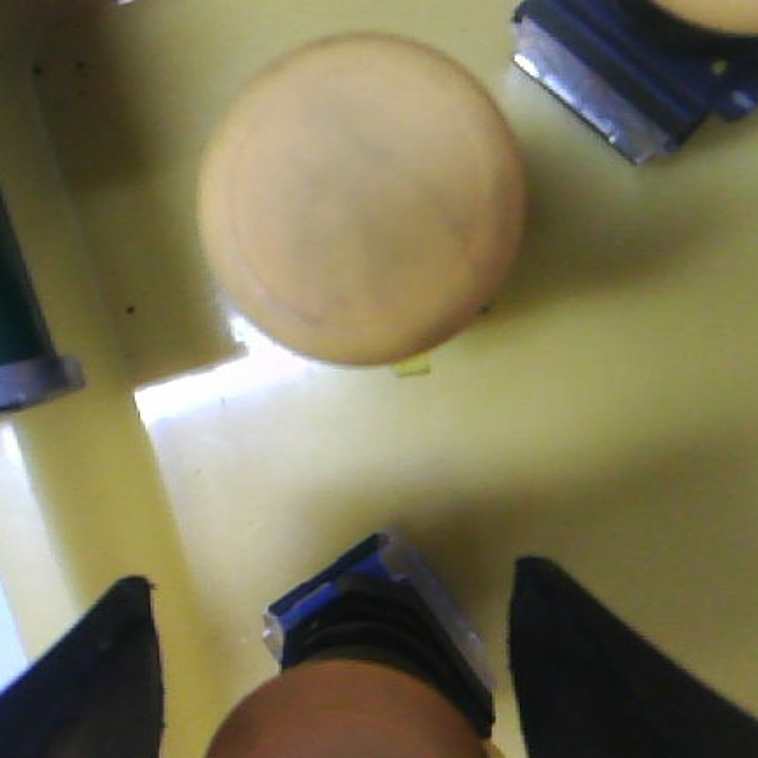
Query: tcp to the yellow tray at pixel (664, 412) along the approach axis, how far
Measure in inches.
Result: 2.5 in forward.
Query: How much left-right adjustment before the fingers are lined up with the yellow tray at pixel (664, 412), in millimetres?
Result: It comes to 67 mm to the right.
